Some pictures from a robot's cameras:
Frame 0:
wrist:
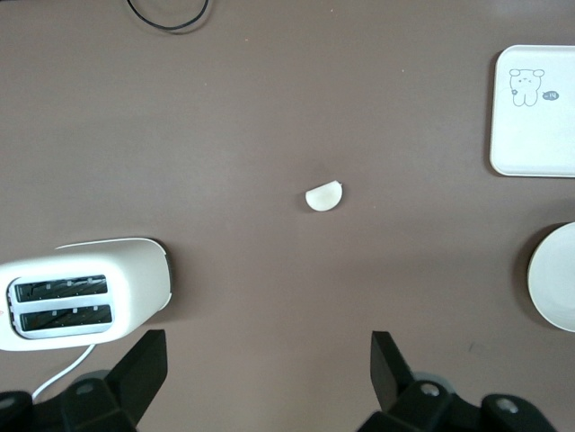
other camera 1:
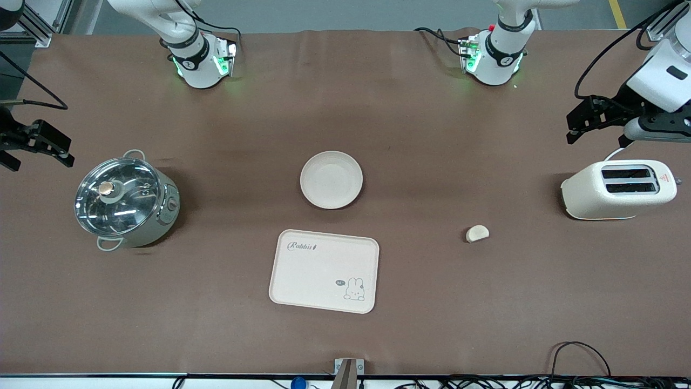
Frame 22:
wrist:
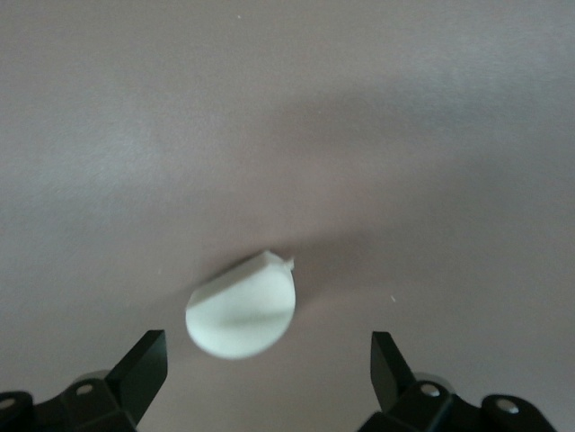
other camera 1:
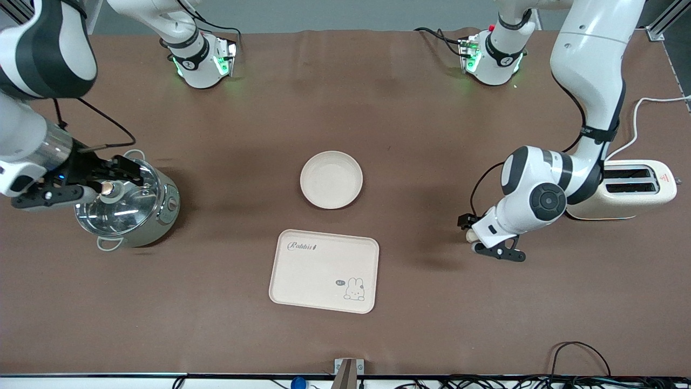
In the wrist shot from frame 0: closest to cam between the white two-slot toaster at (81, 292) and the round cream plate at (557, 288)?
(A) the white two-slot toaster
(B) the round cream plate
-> (A)
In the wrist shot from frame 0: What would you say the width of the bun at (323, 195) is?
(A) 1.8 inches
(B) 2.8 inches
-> (A)
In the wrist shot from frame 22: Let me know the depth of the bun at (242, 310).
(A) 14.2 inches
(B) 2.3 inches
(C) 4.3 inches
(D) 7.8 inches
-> (D)
